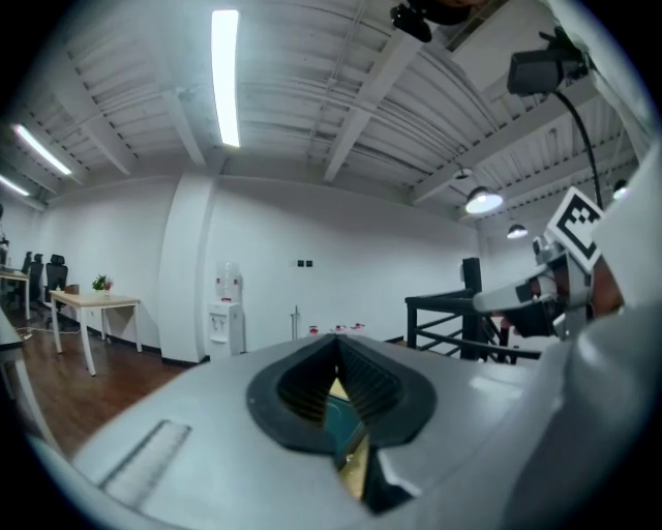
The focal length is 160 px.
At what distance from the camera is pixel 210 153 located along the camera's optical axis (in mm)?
1467

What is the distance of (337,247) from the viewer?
2178mm

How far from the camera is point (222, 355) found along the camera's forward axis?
127.1 centimetres

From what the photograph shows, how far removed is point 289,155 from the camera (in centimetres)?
190.5

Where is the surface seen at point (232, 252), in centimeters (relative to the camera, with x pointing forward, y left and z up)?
(170.4, 122.0, 15.1)

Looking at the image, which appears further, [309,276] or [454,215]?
[454,215]

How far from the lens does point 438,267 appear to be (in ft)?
9.355

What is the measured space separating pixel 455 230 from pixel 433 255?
130.8 centimetres

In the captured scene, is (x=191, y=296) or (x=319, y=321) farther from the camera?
(x=319, y=321)

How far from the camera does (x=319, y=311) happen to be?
1974mm

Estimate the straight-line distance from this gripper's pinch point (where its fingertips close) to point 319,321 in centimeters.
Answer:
197.7

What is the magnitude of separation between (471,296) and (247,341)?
99.45 inches

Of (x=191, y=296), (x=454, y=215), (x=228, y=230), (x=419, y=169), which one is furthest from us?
(x=454, y=215)

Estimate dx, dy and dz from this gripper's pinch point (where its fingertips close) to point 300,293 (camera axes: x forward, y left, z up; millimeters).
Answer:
(1819, 412, -315)

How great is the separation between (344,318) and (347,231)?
4.084 ft

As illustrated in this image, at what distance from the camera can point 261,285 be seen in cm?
178.4

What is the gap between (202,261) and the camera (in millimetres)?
1508

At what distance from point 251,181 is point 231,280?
1.362m

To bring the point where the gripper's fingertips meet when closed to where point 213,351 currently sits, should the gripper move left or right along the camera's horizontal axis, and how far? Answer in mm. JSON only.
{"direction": "left", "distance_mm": 1255}

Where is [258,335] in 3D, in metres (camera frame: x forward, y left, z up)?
(1.682, 0.897, -0.864)

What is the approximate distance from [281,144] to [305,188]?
2.267ft

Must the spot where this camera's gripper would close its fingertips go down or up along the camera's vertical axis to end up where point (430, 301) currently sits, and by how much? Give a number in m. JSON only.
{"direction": "down", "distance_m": 0.167}

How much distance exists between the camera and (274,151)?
5.895 feet

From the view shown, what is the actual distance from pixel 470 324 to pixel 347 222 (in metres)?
2.015

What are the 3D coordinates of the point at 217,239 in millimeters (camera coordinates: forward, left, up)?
(1653, 1409, 306)

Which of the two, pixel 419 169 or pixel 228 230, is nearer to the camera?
pixel 228 230

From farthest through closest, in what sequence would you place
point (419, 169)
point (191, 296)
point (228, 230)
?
point (419, 169) > point (228, 230) > point (191, 296)
